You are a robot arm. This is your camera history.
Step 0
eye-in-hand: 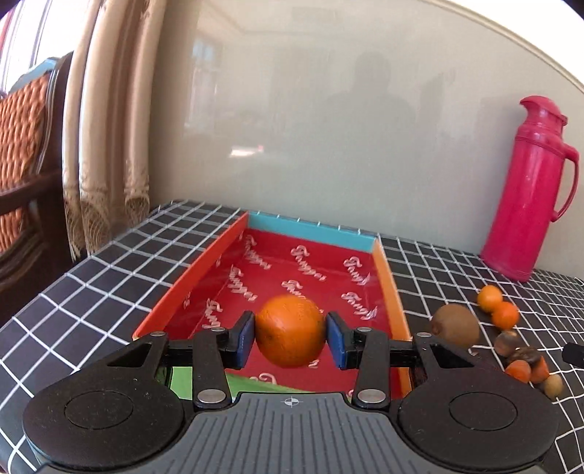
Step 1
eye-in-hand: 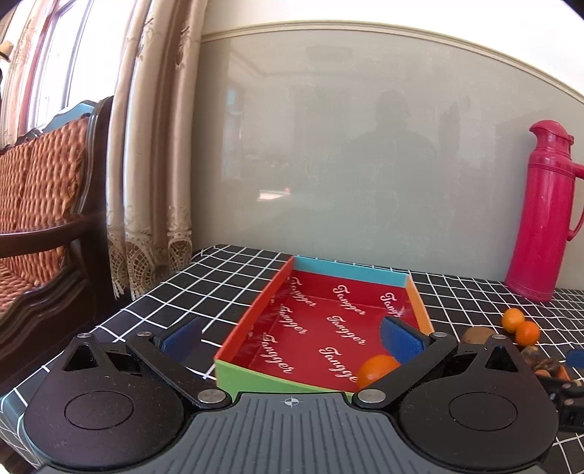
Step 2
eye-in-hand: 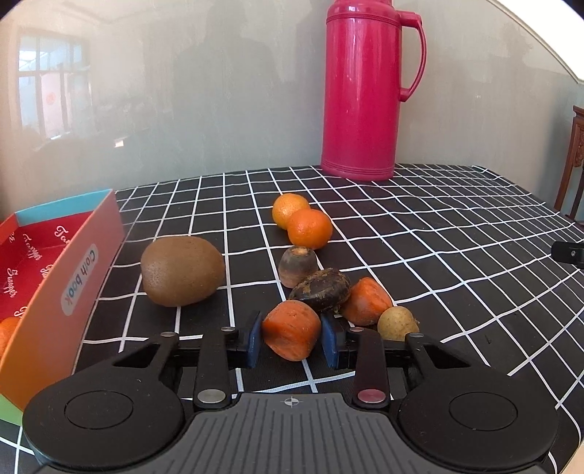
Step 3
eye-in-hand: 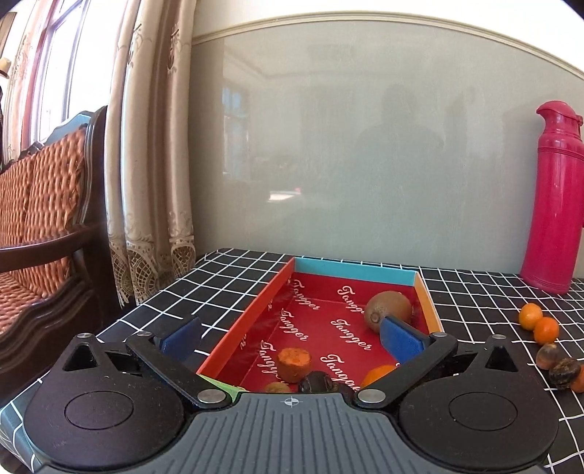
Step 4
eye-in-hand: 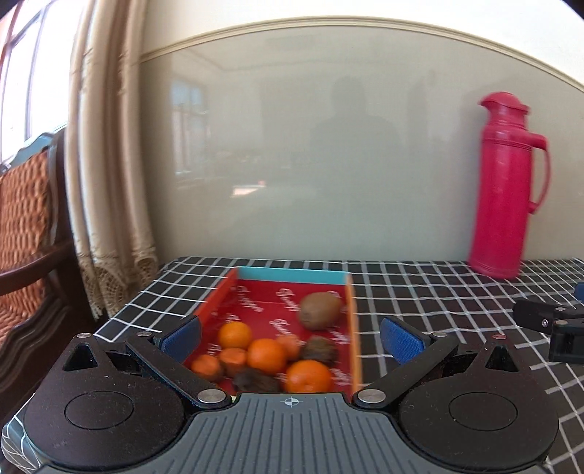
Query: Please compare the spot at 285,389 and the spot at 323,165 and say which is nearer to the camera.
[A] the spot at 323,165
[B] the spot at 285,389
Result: [B] the spot at 285,389
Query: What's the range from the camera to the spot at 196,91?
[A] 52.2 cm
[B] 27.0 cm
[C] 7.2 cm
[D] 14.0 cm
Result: [A] 52.2 cm
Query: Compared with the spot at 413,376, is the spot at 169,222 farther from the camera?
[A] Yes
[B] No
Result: [A] Yes
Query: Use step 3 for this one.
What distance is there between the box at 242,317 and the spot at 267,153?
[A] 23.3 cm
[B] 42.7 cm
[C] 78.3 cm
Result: [B] 42.7 cm
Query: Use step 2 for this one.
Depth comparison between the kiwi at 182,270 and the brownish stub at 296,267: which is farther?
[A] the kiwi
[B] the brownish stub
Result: [B] the brownish stub
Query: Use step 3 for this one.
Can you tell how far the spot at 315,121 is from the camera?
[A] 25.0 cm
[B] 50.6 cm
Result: [B] 50.6 cm
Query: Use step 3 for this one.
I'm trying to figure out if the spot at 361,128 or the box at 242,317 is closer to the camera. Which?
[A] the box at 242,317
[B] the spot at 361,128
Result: [A] the box at 242,317
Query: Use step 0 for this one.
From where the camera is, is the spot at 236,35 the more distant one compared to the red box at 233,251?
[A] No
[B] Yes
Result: [B] Yes
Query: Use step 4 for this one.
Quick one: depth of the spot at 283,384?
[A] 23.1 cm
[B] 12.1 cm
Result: [A] 23.1 cm
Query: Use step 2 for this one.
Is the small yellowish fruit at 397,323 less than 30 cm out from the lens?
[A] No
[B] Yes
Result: [B] Yes
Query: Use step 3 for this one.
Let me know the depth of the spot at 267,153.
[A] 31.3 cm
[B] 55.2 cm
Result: [B] 55.2 cm
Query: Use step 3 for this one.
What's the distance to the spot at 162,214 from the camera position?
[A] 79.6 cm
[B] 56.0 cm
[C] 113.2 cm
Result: [B] 56.0 cm
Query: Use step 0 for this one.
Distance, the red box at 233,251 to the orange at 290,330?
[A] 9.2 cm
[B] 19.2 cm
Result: [B] 19.2 cm
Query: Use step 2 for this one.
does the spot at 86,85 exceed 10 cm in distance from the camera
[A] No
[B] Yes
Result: [B] Yes
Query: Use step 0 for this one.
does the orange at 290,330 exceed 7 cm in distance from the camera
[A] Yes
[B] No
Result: [A] Yes
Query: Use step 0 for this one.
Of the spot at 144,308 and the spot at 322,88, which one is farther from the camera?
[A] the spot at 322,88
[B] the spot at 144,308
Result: [A] the spot at 322,88
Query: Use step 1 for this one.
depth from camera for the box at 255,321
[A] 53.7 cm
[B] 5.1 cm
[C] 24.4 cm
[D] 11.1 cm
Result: [C] 24.4 cm
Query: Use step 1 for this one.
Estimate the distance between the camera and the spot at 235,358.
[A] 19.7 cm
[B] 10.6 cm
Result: [A] 19.7 cm
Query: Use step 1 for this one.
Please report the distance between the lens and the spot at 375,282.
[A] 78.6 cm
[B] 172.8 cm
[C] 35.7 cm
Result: [C] 35.7 cm
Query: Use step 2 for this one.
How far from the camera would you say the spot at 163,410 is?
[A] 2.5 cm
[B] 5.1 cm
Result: [B] 5.1 cm
